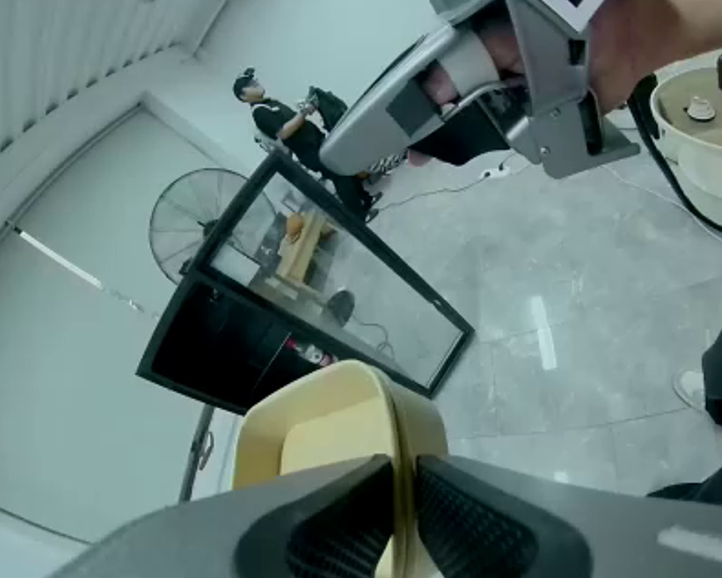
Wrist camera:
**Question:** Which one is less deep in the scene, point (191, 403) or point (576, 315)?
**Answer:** Should be point (576, 315).

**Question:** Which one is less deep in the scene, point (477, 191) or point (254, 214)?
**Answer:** Should be point (254, 214).

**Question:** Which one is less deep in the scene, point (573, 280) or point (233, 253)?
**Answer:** Should be point (233, 253).

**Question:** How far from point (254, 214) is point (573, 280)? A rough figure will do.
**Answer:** Roughly 1162 mm.

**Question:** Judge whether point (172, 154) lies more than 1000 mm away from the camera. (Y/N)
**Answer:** Y

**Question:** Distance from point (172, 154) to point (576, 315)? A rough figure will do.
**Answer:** My estimate is 3536 mm.

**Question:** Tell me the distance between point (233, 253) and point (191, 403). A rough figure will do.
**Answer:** That's roughly 1914 mm.

